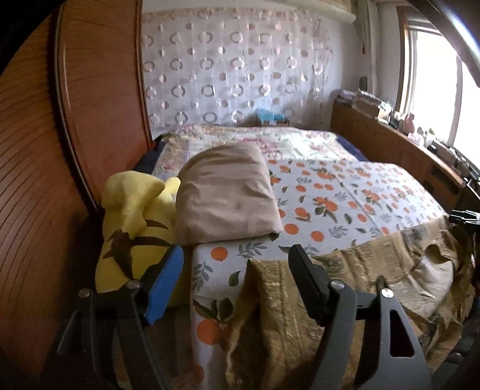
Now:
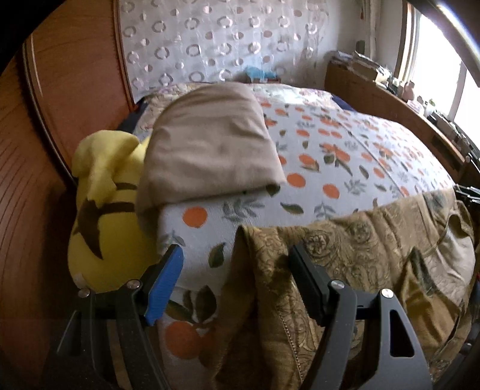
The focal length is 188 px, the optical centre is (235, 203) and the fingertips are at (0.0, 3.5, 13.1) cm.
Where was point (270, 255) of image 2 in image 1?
[267, 275]
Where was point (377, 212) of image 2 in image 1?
[350, 250]
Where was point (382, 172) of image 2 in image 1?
[365, 216]
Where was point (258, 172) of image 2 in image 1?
[263, 224]
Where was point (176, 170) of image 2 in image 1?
[205, 220]
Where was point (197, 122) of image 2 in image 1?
[219, 182]
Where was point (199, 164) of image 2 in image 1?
[222, 217]
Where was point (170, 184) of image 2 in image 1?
[202, 230]
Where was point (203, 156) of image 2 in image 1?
[224, 210]
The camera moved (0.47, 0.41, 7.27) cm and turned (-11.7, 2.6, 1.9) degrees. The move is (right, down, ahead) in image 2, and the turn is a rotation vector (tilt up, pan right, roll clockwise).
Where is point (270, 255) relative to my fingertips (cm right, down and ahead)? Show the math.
Match in image 1: (267, 275)
Lens distortion: too large to triangulate
Depth: about 10.5 cm
Right of the camera = (x - centre x) * depth / focal length = (270 - 235) * 10.5 / 188 = 2.0 cm
Down from the camera = (y - centre y) * depth / focal length = (255 - 203) * 10.5 / 188 = 2.9 cm
From the fingertips = (right, down, depth) - fingertips = (2.0, 2.9, 10.5) - (0.0, 3.5, 13.1) = (2.0, -0.6, -2.6) cm
Between the fingers? maybe
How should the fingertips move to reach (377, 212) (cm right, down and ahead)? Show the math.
Match in image 1: (350, 250)
Lens distortion: too large to triangulate
Depth: about 13.8 cm
Right of the camera: about 13.3 cm
Down from the camera: about 0.9 cm
From the fingertips = (right, down, depth) - fingertips = (13.3, 0.9, 13.8) - (0.0, 3.5, 13.1) = (13.3, -2.6, 0.7) cm
Between the fingers? no
